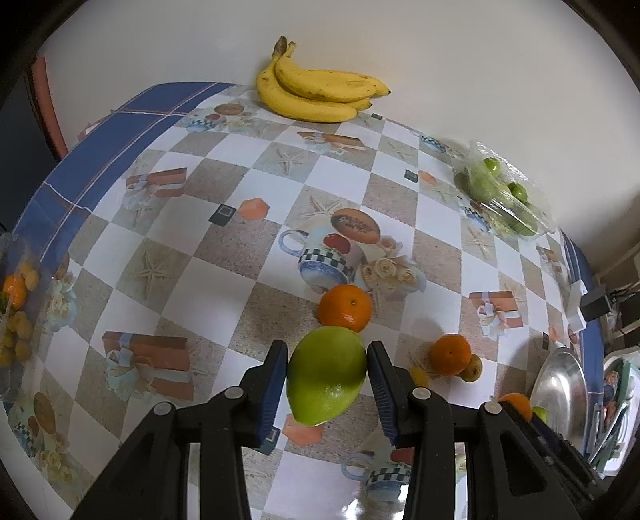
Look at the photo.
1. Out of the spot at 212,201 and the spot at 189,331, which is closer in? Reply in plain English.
Looking at the spot at 212,201 and the spot at 189,331, the camera sits closer to the spot at 189,331.
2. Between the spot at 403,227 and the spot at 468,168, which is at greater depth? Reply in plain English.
Between the spot at 468,168 and the spot at 403,227, the one that lies farther from the camera is the spot at 468,168.
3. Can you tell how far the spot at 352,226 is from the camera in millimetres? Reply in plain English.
The spot at 352,226 is at a depth of 245 millimeters.
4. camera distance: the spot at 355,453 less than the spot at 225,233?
Yes.
